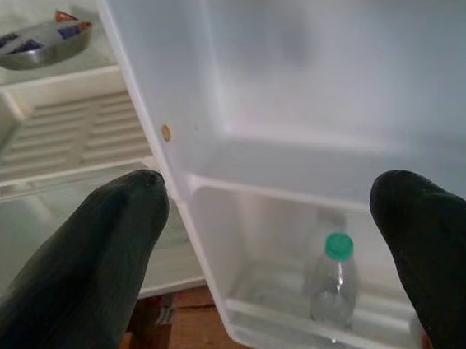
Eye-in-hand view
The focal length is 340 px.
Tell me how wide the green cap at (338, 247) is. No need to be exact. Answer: Around 0.03 meters.
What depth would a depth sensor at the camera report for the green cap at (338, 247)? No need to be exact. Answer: Around 0.35 meters.
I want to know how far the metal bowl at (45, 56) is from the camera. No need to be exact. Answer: Around 0.45 meters.
